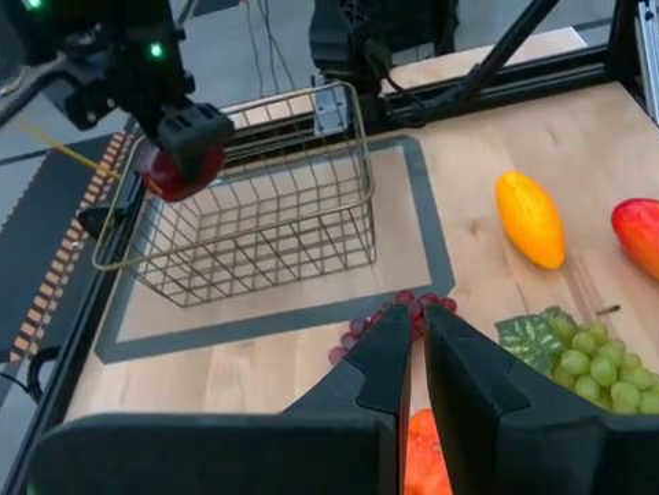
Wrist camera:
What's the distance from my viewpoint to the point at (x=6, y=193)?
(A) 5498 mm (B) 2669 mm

B

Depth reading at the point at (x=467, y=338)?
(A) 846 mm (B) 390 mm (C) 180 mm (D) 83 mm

D

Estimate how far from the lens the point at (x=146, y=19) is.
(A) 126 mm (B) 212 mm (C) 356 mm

C

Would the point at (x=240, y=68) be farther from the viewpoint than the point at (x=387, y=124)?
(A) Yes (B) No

A

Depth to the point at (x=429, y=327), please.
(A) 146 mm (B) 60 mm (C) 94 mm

C

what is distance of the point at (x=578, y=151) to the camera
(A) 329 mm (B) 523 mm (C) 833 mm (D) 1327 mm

B

